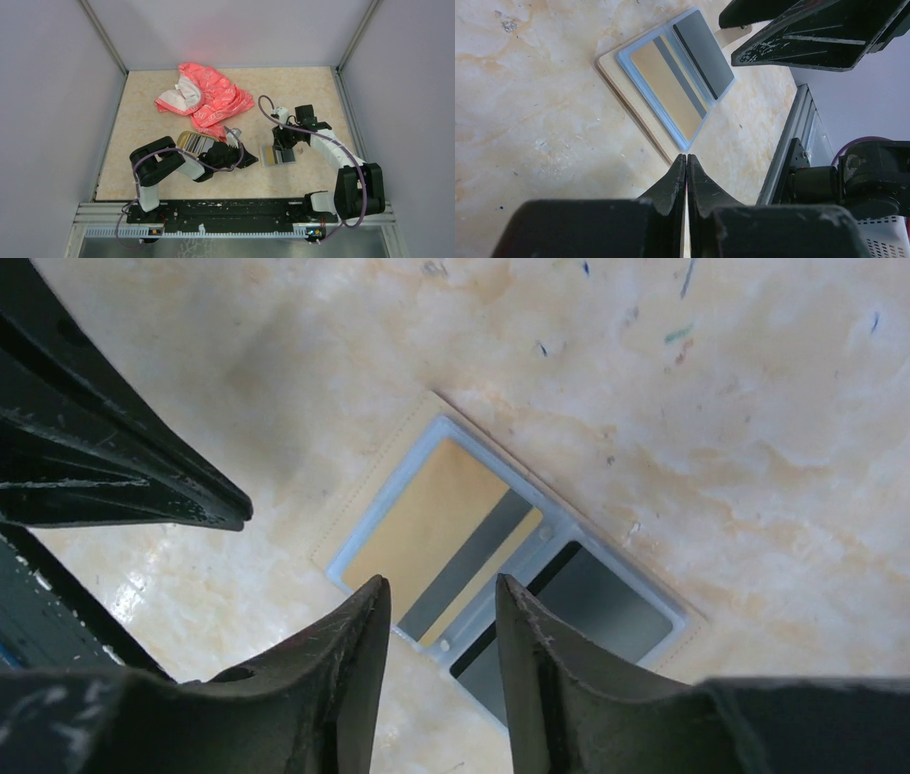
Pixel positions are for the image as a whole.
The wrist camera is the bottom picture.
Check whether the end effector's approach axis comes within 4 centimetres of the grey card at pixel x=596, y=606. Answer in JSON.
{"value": false}
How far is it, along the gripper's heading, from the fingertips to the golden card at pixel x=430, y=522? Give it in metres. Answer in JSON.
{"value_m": 0.051}
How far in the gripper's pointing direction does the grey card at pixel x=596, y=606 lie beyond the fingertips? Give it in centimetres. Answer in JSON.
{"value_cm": 1.5}
